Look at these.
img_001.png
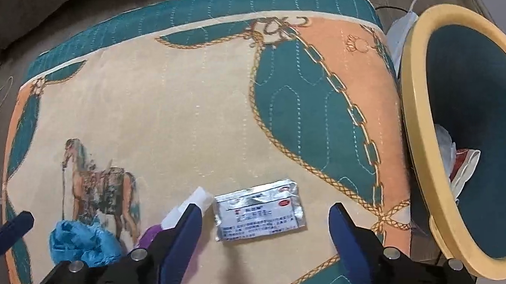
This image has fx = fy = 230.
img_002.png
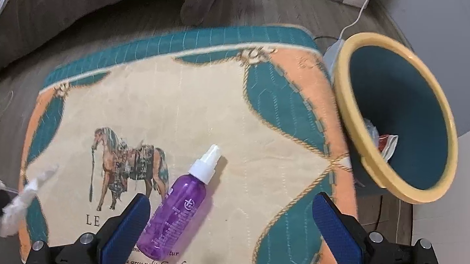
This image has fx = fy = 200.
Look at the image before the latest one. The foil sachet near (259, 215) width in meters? 0.032 meters
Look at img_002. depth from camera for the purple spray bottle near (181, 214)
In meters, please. Close to 0.167 meters.
